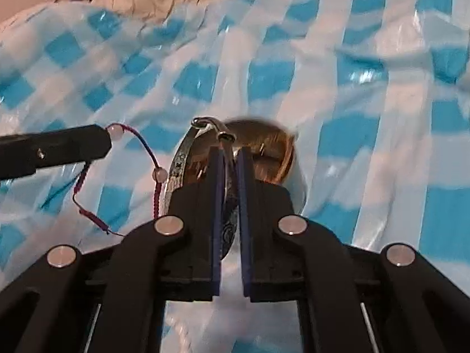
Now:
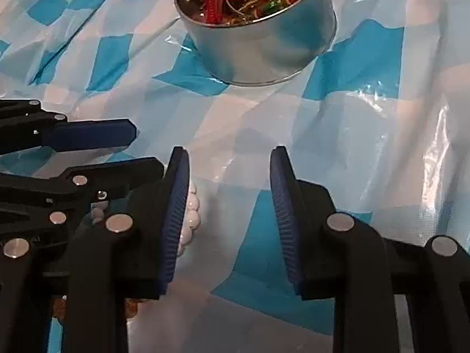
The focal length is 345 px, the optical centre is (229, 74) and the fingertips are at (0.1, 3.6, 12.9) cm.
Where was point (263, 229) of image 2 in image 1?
out of view
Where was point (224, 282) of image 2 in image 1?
out of view
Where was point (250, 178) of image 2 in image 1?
[228, 328]
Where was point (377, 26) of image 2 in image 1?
[337, 208]
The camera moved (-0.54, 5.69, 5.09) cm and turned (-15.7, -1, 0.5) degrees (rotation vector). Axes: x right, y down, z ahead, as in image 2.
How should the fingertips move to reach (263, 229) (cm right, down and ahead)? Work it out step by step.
In image 1: out of view, so can't triangulate
Depth ~ 13.6 cm
Right of the camera ~ 1.4 cm
Down from the camera ~ 6.6 cm
From the fingertips = (right, down, depth) - fingertips = (1.4, 6.6, 13.6) - (0.1, 3.6, 12.9) = (1.3, 3.0, 0.7) cm
Between the fingers? no
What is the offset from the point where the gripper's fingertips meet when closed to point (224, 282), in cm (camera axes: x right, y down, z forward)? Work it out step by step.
In image 1: out of view, so can't triangulate
Depth ~ 12.8 cm
Right of the camera ~ -0.2 cm
Down from the camera ~ 8.8 cm
From the fingertips = (right, down, depth) - fingertips = (-0.2, 8.8, 12.8) - (0.1, 3.6, 12.9) = (-0.3, 5.2, -0.1) cm
Between the fingers? no
